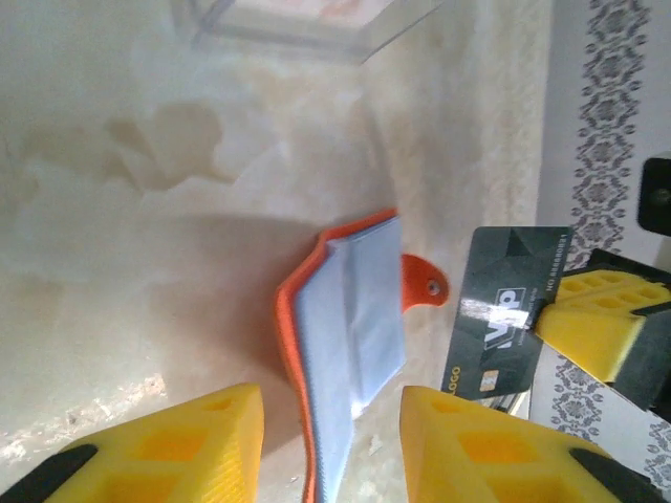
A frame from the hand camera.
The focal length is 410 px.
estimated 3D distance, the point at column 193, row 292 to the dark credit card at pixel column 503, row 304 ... 0.129 m.
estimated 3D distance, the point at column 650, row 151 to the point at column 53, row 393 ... 0.725 m.
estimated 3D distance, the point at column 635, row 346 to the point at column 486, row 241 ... 0.083 m.
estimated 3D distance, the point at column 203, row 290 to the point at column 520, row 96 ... 0.452 m.
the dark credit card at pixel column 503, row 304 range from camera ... 0.180 m.
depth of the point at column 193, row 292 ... 0.140 m.
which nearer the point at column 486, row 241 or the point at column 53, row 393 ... The point at column 53, row 393.
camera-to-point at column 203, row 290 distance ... 0.143 m.
